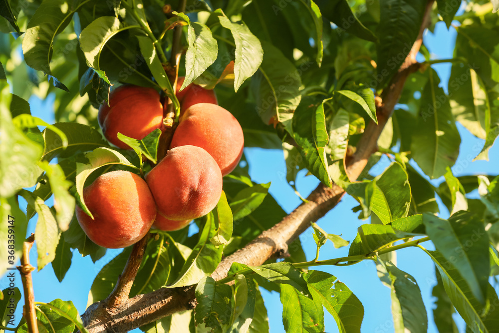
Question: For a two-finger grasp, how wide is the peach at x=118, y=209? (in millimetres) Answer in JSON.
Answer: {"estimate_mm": 68}

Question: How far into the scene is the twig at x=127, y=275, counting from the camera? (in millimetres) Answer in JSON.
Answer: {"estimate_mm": 541}

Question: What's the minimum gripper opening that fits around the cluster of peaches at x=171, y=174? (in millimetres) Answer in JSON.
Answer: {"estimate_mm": 132}

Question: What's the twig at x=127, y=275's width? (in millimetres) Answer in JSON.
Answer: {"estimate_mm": 12}

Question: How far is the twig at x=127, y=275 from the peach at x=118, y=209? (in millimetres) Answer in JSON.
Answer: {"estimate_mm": 84}

